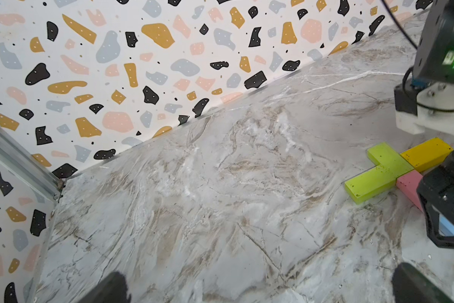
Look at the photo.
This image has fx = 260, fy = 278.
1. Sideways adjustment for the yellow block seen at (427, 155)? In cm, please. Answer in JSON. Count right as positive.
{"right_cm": 24.2}
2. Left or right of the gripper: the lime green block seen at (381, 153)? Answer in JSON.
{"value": "right"}
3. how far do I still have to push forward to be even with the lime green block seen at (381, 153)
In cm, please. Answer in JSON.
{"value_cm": 25.7}
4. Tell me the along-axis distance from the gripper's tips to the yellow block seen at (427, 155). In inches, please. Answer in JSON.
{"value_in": 9.4}
